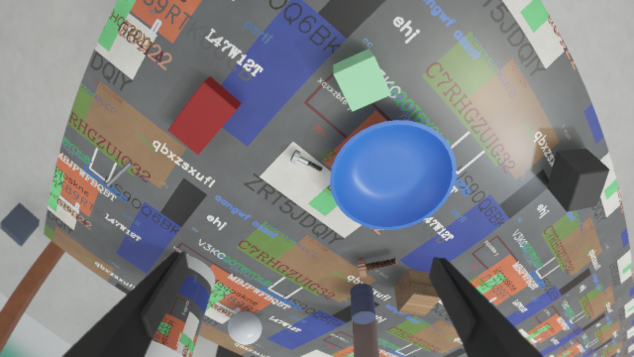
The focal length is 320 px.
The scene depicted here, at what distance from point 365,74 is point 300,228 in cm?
14.9

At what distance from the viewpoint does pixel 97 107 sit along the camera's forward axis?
219 mm

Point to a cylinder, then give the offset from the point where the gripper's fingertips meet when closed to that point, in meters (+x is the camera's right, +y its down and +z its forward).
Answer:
(363, 303), offset (0.047, 0.091, 0.189)

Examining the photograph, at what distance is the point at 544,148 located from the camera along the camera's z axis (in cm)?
22.4

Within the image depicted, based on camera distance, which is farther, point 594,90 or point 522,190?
point 594,90

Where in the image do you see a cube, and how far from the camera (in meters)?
[361, 79], 0.180 meters

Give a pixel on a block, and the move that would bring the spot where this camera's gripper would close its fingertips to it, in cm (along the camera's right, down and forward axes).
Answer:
(204,115), offset (-7.4, -7.3, 10.3)

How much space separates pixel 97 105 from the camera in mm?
218

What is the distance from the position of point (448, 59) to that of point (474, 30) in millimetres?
28

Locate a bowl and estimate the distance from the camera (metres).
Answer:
(392, 175), 0.240 metres

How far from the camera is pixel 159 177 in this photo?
0.254 meters

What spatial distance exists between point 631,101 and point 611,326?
1.368m

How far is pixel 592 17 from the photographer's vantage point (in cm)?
88.3

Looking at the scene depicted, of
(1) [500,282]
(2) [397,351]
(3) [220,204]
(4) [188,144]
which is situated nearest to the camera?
(4) [188,144]

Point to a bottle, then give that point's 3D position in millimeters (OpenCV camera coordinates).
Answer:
(184,313), at (-119, 122, 255)

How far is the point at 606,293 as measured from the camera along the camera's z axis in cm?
34.8

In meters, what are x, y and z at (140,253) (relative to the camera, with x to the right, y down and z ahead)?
(-0.194, 0.082, 0.310)

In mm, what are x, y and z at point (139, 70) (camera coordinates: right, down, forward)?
(-131, -79, 204)

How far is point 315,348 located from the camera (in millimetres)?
398

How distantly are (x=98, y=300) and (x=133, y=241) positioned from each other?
8.482 ft

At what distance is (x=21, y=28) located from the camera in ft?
3.163

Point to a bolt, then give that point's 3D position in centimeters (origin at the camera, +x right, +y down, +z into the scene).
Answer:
(304, 161), at (-0.9, -1.3, 23.3)
